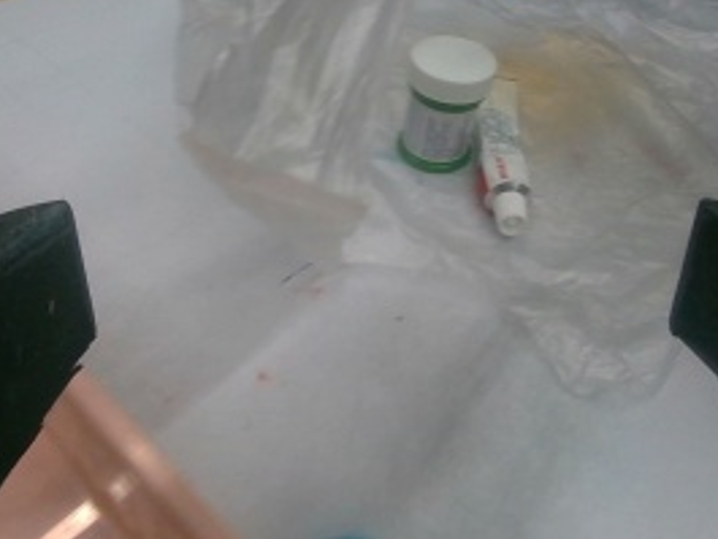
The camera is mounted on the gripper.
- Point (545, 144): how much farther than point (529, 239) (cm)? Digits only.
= 4.6
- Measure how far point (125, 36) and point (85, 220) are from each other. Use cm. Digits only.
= 15.5
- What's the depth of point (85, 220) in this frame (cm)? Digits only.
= 25.8
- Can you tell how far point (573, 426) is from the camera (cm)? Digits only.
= 21.8
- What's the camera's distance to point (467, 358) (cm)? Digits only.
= 23.2
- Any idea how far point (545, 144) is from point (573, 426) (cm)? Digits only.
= 16.5
